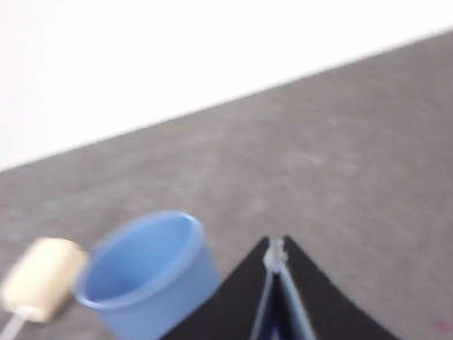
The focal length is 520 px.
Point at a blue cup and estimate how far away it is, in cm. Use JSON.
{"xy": [150, 272], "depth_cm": 37.2}
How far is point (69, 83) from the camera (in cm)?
84.5
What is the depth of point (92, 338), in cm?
44.4
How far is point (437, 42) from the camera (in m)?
0.730
